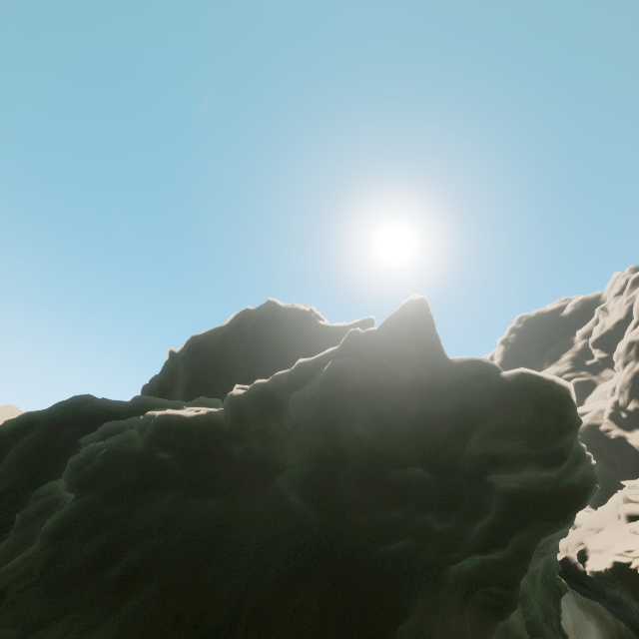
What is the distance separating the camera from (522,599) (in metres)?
14.6

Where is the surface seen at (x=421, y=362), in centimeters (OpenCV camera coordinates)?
(367, 156, 1146)

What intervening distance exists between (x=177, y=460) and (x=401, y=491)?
10.8 m

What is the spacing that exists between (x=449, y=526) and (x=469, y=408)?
133 inches

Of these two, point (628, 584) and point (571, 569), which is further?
point (571, 569)

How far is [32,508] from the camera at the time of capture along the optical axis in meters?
18.6

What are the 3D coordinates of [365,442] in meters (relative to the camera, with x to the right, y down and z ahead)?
(1.52, 4.05, 10.48)

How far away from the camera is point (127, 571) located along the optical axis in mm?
10297

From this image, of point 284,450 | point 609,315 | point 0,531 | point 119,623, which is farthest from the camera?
point 609,315

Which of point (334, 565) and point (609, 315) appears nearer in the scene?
point (334, 565)

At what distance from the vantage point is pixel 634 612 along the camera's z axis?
21.2 m

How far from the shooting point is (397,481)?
335 inches

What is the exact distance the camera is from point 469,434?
9352 millimetres

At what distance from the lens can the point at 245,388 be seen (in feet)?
60.8

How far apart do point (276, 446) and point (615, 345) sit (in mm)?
71262

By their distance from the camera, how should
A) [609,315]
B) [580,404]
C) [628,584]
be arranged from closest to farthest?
[628,584]
[580,404]
[609,315]

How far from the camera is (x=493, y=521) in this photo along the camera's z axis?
9922 millimetres

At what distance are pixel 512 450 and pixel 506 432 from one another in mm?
828

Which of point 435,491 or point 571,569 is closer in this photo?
point 435,491

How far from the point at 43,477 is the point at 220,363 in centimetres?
2339

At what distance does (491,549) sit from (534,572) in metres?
10.7

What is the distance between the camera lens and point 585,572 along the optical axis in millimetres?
24781

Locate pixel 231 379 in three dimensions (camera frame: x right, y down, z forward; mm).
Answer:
(-12212, 8348, 44156)
